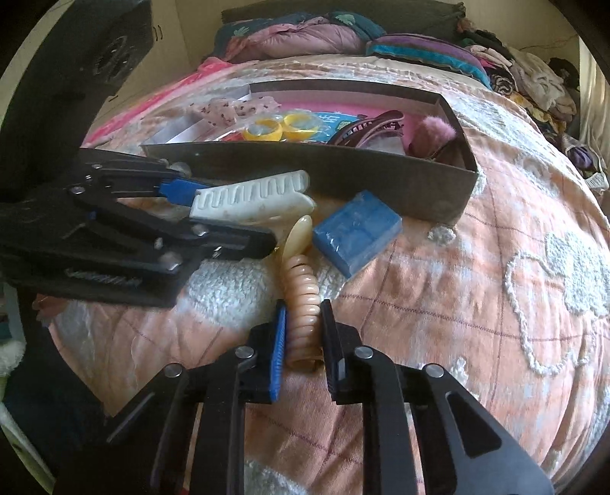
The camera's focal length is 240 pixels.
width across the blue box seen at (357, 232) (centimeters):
3
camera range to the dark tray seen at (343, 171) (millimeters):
132
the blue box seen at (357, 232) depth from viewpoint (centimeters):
11
